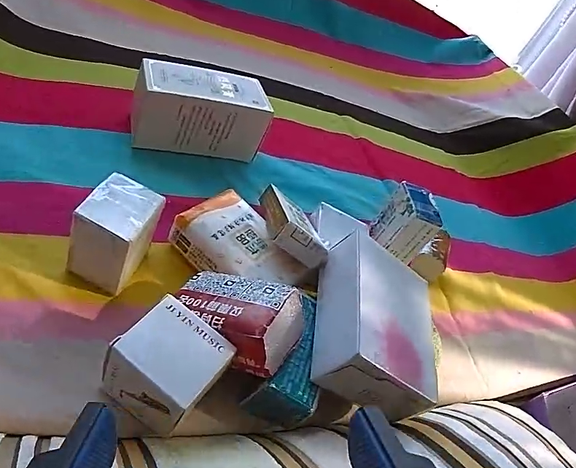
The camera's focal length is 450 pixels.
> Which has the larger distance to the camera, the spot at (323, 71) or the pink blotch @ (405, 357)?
the spot at (323, 71)
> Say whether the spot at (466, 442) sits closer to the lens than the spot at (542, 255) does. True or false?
true
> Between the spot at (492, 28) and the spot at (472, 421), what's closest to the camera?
the spot at (472, 421)
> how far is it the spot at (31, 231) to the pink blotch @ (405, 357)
8.4 inches
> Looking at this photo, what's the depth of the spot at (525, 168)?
23.7 inches
